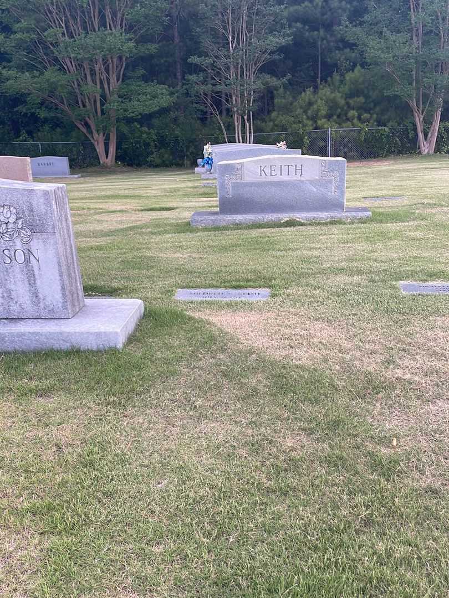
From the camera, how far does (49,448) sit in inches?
99.6

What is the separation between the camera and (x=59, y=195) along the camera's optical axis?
3668 mm

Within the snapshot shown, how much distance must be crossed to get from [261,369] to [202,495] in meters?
1.18

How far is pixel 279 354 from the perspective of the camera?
345cm

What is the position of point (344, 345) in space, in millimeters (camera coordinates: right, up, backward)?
(811, -317, -3518)

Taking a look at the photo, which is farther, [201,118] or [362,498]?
[201,118]

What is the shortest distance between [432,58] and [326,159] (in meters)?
21.1

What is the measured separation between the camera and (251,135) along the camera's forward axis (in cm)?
2770

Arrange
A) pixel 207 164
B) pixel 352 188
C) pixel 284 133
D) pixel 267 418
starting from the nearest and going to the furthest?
pixel 267 418, pixel 352 188, pixel 207 164, pixel 284 133

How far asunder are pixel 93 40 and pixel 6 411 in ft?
85.7

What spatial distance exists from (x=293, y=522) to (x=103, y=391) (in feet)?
4.77

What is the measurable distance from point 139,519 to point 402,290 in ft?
11.0

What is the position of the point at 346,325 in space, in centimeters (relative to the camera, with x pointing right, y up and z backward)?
(91, -20, -387)

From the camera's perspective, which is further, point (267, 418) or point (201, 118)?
point (201, 118)

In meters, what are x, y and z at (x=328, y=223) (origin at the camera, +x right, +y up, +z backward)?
(1.64, 1.20, -8.23)

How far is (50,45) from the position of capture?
27000mm

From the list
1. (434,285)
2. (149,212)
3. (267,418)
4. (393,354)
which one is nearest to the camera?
(267,418)

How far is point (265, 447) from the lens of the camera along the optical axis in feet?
8.10

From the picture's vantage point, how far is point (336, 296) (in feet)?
15.0

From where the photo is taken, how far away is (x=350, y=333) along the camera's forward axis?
3730 mm

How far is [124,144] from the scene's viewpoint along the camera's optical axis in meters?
30.0

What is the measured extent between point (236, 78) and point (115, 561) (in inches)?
1102

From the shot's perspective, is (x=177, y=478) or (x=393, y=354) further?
(x=393, y=354)
